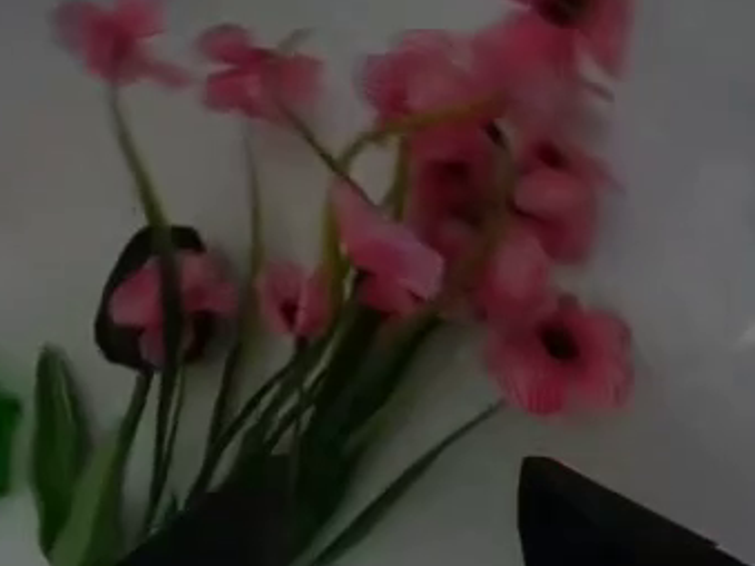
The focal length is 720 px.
[request] Is the green leaf at x=61, y=422 to the gripper's left or to its right?
[reply] Left
[request] Do I correct left or right to get aligned with the bloom at x=560, y=359?
[reply] Right
[request] Advance the TCP 20 cm along its approach direction: would it remain short of the bloom at x=560, y=359? Answer yes or no.
[reply] No
